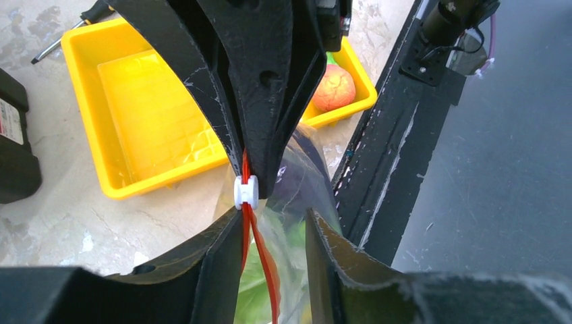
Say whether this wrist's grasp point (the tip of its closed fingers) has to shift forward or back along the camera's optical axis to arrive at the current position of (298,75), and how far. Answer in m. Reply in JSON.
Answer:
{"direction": "back", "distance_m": 0.022}

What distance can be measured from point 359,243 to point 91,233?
0.356 metres

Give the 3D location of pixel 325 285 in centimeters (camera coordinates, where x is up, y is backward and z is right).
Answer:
(-3.1, -7.4, 0.9)

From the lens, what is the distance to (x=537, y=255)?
42.1 centimetres

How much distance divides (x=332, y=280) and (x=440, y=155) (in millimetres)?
449

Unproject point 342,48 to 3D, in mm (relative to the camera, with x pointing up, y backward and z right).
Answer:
(170, -429, 79)

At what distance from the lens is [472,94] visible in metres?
0.491

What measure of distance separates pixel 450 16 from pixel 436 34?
0.040m

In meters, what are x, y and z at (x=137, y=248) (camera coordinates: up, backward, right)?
(-0.111, -0.375, -0.197)

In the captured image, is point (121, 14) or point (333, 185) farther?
point (333, 185)

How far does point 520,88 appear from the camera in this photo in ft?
1.655

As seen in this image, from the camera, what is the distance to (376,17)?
529mm

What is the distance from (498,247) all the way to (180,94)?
0.522 m

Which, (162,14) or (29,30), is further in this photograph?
(29,30)

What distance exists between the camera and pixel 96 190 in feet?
1.281

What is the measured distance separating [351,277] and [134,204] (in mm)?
396

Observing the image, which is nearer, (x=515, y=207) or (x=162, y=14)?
(x=162, y=14)

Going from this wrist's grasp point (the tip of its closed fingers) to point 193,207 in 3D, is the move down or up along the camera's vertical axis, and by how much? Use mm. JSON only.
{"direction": "down", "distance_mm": 36}

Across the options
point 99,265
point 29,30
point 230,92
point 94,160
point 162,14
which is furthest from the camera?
point 29,30

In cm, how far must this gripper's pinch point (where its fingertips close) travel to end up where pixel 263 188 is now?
1.3

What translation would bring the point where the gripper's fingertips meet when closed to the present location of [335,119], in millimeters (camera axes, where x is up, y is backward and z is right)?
(84, -247, 69)

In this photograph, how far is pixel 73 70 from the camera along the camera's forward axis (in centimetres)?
37.0

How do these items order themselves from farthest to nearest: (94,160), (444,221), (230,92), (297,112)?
1. (444,221)
2. (94,160)
3. (297,112)
4. (230,92)

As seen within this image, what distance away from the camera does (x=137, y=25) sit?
84mm

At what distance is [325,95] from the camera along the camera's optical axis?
40.8 cm

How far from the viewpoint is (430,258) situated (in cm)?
40.4

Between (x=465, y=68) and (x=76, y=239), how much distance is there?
65.3cm
